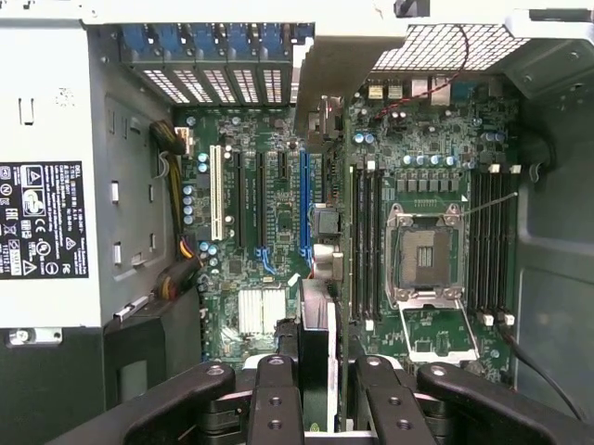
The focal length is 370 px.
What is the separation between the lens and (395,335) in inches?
14.07

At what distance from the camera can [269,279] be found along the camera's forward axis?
349mm

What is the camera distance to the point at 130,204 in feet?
0.814

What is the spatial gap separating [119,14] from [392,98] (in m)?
0.227

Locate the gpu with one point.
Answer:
(318, 241)

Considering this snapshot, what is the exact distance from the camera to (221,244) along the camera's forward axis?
0.346 metres

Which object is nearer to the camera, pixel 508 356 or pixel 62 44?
pixel 62 44

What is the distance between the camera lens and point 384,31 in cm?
9.1

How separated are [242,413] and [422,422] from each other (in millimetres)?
48

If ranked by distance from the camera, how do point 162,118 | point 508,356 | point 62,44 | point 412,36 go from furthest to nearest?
1. point 508,356
2. point 162,118
3. point 412,36
4. point 62,44

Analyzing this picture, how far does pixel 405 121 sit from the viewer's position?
13.50 inches

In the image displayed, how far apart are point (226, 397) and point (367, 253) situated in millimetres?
268

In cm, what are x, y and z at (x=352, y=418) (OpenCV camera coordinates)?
(1.7, 5.9, 11.2)

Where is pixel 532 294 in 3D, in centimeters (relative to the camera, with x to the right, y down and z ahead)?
(21.9, 6.3, 33.6)

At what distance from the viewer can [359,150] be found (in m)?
0.345

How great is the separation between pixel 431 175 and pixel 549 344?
180 mm

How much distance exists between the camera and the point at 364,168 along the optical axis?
1.115 ft

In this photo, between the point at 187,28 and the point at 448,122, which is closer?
the point at 187,28
